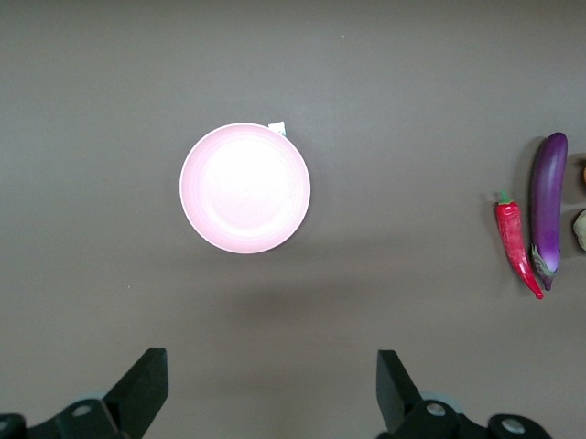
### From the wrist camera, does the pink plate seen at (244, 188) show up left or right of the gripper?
left

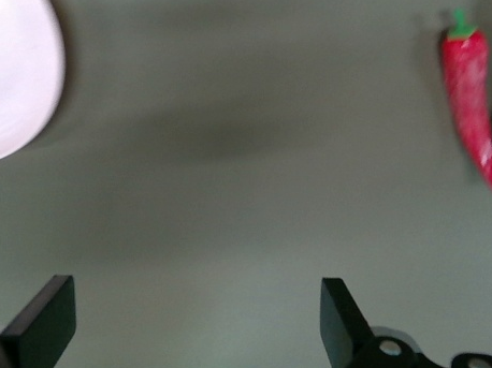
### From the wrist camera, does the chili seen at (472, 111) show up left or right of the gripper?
right

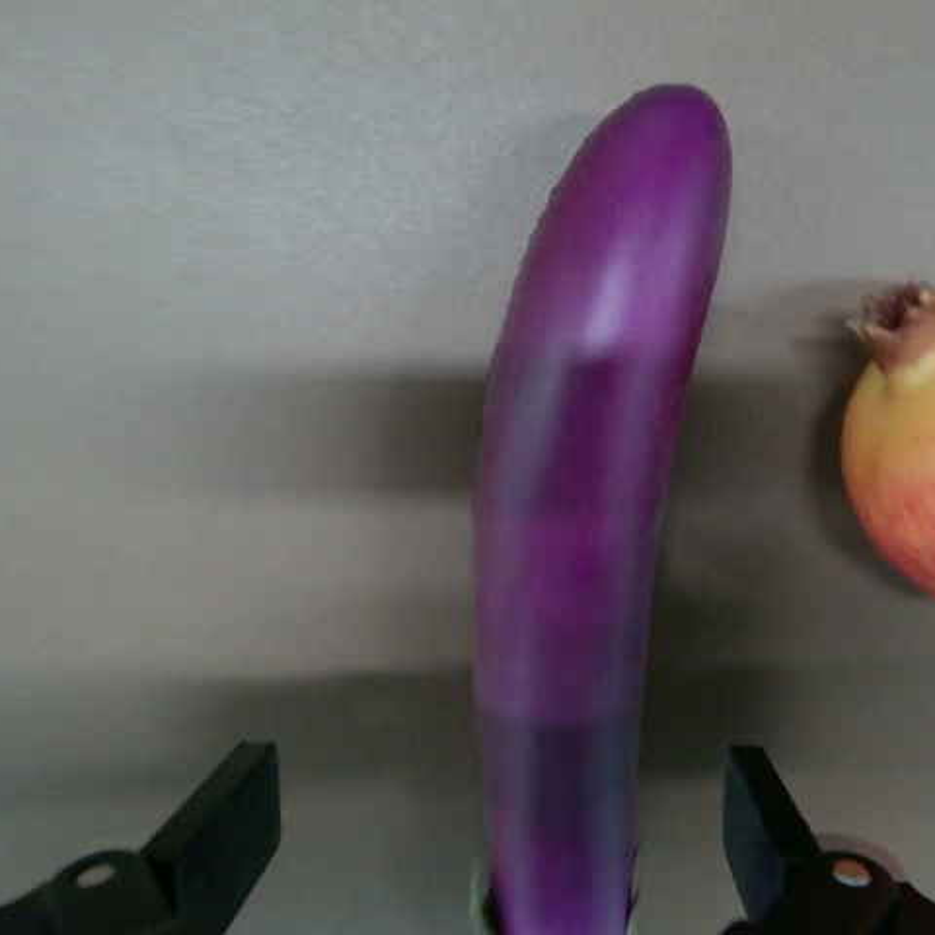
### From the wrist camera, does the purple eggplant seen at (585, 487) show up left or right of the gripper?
right

